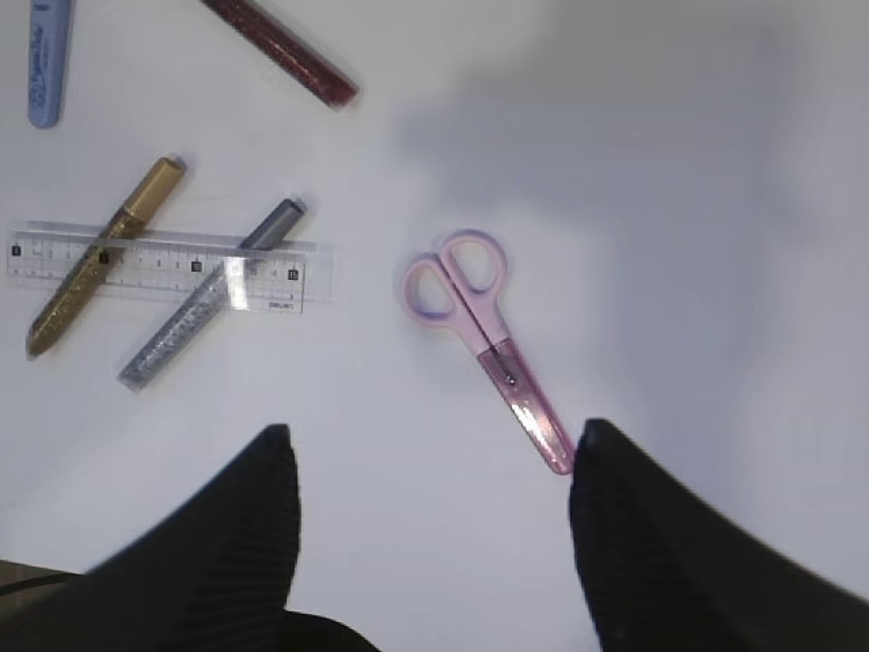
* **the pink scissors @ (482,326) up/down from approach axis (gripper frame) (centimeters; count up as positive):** -6.8
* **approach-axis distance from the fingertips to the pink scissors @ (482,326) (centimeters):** 18.1
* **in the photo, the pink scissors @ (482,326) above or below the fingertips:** above
